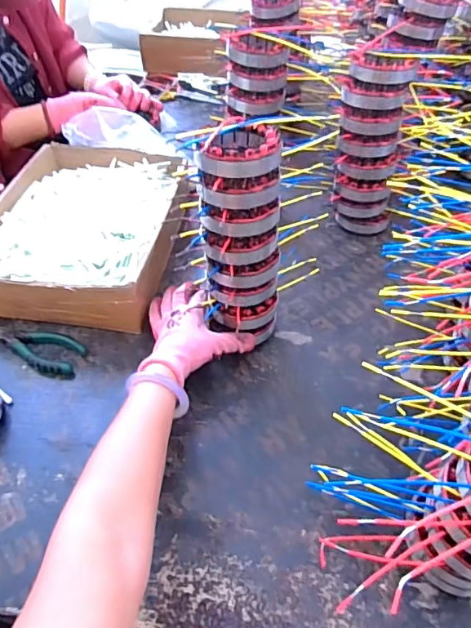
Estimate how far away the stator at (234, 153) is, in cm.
48.8
